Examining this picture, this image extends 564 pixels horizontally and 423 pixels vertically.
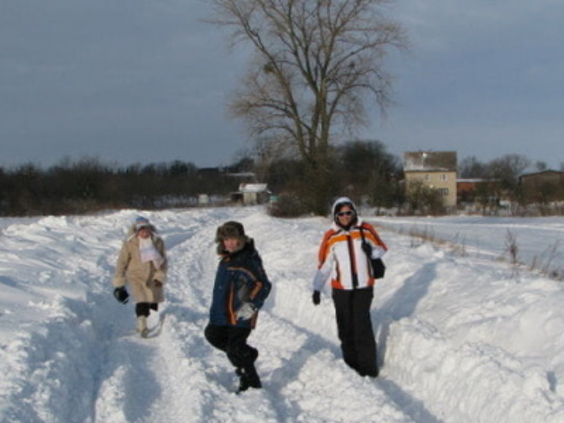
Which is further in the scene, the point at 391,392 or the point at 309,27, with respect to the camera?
the point at 309,27

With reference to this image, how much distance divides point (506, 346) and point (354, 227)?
6.34ft

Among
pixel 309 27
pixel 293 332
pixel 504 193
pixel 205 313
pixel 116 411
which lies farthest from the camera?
pixel 504 193

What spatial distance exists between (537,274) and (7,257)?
31.0ft

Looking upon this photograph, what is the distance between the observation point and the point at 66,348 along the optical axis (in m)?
6.60

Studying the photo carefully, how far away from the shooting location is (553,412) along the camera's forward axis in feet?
13.6

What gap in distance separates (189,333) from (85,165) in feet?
224

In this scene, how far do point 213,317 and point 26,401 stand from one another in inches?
67.3

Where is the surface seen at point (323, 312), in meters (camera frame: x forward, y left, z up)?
(8.71, -0.60, -1.45)

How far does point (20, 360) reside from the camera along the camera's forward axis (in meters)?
5.61

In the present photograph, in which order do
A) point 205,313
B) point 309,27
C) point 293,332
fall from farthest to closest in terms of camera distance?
point 309,27
point 205,313
point 293,332

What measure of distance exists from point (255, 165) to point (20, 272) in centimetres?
2353

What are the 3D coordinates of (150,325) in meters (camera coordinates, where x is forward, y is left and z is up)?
(8.71, 1.85, -1.61)

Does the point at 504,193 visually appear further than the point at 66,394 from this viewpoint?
Yes

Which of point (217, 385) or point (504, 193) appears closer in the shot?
point (217, 385)

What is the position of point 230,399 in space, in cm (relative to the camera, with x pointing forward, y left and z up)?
(540, 46, -168)

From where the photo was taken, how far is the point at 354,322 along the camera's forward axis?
20.4 feet

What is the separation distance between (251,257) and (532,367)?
2.75m

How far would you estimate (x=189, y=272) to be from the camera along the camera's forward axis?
46.5 ft

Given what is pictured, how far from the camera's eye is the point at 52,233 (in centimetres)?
1783

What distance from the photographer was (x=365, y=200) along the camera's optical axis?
172 ft

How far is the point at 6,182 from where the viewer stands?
197 feet

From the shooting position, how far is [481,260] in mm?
11413
